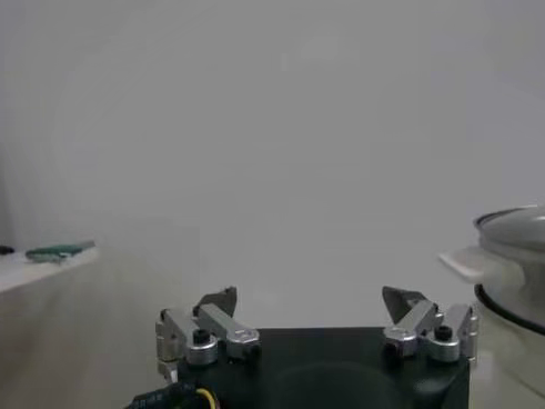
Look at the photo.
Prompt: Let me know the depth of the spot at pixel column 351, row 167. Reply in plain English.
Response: Roughly 624 millimetres from the viewpoint.

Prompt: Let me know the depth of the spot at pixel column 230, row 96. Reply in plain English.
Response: Roughly 641 millimetres from the viewpoint.

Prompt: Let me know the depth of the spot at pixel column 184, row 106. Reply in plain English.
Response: Roughly 652 millimetres from the viewpoint.

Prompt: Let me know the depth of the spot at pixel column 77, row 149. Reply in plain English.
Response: Roughly 679 millimetres from the viewpoint.

